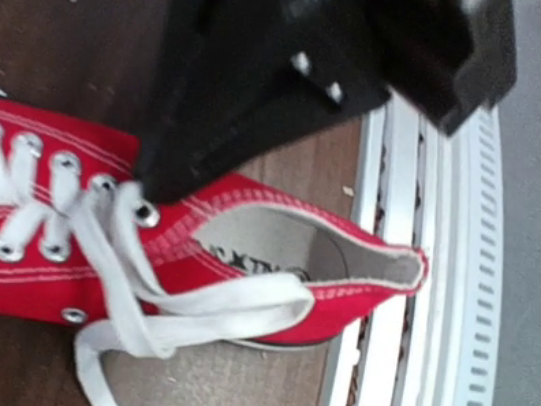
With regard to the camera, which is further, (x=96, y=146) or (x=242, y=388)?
(x=242, y=388)

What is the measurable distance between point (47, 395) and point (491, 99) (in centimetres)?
18.7

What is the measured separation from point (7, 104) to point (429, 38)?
0.471 ft

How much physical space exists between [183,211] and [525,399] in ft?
0.922

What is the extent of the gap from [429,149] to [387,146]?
38 millimetres

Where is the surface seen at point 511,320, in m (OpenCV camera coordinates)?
(0.169, 0.082, 0.285)

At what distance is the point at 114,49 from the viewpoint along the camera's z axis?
21.4 cm

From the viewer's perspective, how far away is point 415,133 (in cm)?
29.5

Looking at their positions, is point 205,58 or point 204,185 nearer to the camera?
point 205,58

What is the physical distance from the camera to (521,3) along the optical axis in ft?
1.494

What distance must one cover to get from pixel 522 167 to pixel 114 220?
0.334 m

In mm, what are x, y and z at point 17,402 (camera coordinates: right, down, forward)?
(-100, 80, 152)

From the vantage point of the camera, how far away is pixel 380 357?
0.764ft

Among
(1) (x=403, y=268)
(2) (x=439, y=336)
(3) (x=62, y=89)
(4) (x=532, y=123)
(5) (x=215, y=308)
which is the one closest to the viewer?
(5) (x=215, y=308)

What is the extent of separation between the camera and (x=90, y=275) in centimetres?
13.7

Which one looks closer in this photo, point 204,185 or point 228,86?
point 228,86

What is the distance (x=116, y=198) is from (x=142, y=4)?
14.7 centimetres

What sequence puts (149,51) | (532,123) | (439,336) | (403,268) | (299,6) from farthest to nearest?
(532,123) > (439,336) > (149,51) > (403,268) > (299,6)

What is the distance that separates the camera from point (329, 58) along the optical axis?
0.348 feet

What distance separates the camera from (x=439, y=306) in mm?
259

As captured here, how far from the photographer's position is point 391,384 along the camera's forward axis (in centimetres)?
23.1

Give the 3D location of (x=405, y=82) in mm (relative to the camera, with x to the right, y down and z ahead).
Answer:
(37, -32, 119)

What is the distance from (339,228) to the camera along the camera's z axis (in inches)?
6.75
